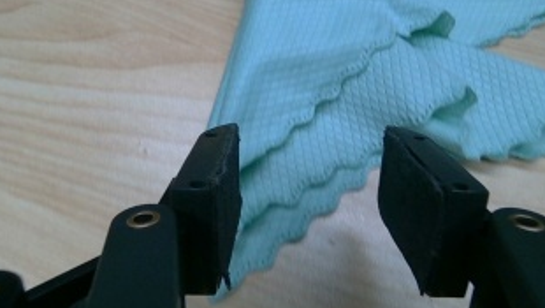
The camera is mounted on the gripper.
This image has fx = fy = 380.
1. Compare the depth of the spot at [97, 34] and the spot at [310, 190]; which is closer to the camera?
the spot at [310, 190]
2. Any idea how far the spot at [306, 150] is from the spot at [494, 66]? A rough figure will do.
8 cm
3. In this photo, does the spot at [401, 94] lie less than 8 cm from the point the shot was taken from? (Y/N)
N
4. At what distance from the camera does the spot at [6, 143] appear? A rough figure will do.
14 cm
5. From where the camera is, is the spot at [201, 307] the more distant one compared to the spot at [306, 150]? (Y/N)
N
